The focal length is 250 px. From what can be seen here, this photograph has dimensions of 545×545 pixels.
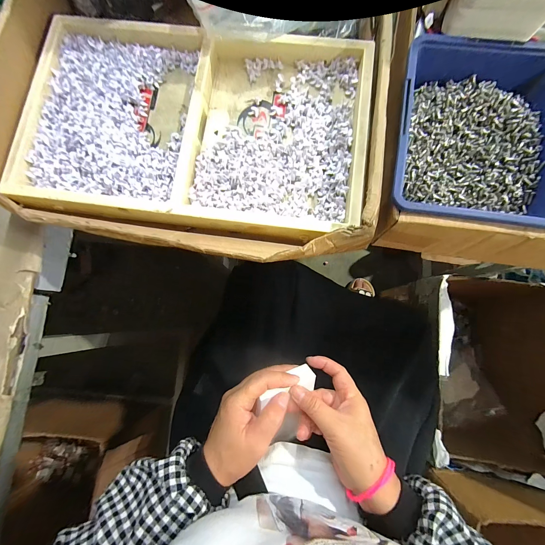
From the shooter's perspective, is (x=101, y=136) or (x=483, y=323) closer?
(x=101, y=136)

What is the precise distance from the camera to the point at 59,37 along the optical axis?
0.261 meters

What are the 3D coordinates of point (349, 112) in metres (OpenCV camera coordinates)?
(0.075, -0.157, 0.253)

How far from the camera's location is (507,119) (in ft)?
0.677

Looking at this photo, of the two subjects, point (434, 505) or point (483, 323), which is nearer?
point (434, 505)

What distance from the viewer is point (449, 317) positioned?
58.2cm

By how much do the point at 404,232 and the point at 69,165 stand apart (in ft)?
1.004

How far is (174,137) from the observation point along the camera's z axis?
0.824 ft

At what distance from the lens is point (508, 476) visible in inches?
20.61

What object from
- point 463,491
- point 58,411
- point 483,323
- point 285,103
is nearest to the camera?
point 285,103

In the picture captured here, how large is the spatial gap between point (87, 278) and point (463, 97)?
3.724 feet

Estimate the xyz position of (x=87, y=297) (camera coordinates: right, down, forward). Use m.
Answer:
(-0.693, 0.095, 0.934)

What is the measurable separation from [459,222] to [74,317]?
1109 mm

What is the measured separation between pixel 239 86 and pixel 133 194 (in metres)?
0.156

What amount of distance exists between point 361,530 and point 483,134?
1.117 feet

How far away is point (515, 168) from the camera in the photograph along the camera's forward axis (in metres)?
0.201

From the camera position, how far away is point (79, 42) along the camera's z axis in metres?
0.264

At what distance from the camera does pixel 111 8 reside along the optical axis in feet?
0.898

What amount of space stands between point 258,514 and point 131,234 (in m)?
0.255

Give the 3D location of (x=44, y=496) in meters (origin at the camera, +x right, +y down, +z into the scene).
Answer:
(-0.737, 0.724, 0.787)

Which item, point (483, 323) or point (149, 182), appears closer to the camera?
point (149, 182)

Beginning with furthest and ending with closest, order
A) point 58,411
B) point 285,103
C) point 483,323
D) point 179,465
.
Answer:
point 58,411 > point 483,323 > point 285,103 > point 179,465

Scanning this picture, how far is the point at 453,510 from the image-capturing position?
0.207m
